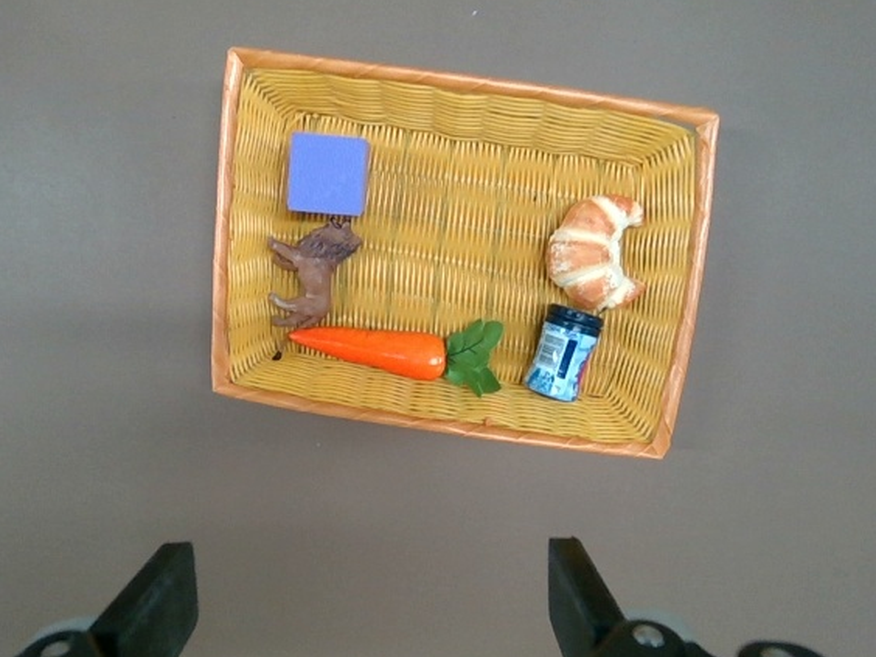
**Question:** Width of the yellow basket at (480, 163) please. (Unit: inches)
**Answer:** About 15.5 inches.

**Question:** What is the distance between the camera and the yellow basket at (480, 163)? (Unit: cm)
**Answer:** Somewhere near 53.6 centimeters.

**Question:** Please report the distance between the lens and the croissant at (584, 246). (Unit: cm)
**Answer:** Around 49.9 centimeters.

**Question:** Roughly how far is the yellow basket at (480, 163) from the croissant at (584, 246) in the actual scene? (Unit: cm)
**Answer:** Just about 11.9 centimeters.

